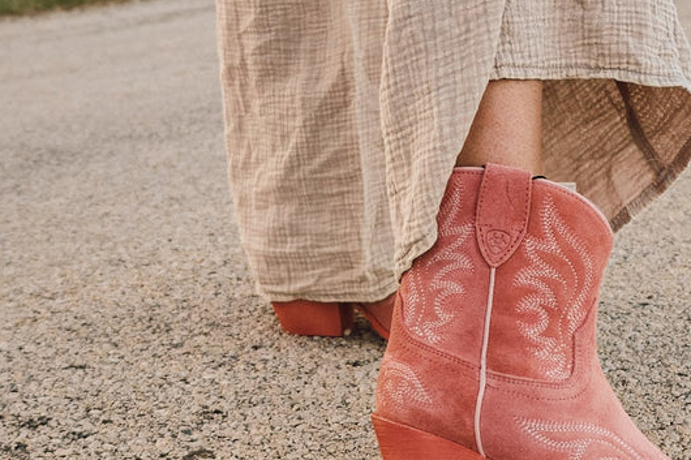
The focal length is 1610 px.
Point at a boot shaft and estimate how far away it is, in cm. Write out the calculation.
Pixel: (509, 276)
Edges: (479, 368), (536, 177)
Size in pixels = √((536 - 479)² + (368 - 177)²) = 199 px
Real size ≈ 12.4 cm
Depth = focal length · real size / size in pixels = 1610 · 12.4 / 199 = 100.3 cm
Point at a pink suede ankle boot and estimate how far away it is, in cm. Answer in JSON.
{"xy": [539, 391], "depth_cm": 99.5}
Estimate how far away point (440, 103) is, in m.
0.98
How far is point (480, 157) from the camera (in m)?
1.01
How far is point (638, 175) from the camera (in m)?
1.11
